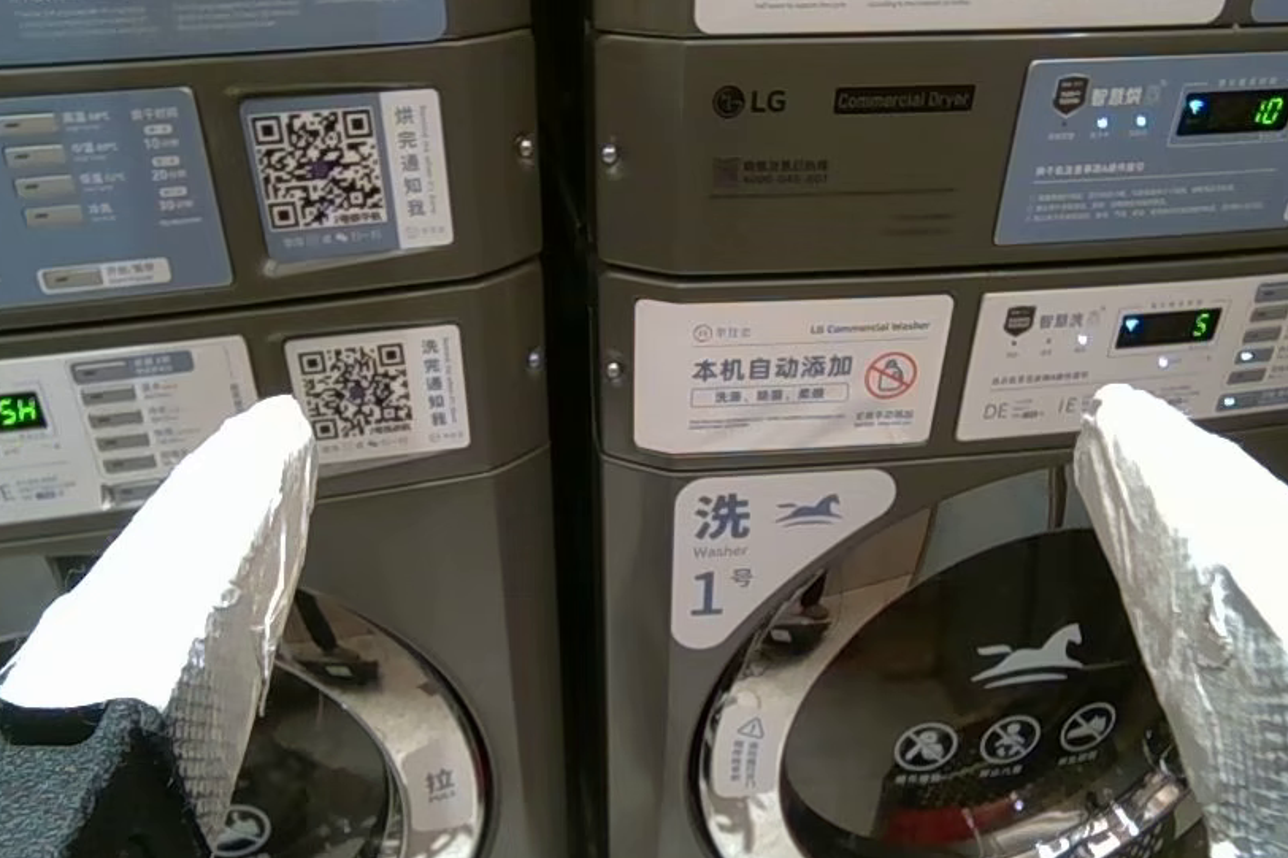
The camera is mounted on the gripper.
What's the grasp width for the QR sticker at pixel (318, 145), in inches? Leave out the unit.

2.5

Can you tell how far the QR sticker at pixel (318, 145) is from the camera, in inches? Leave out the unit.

21.0

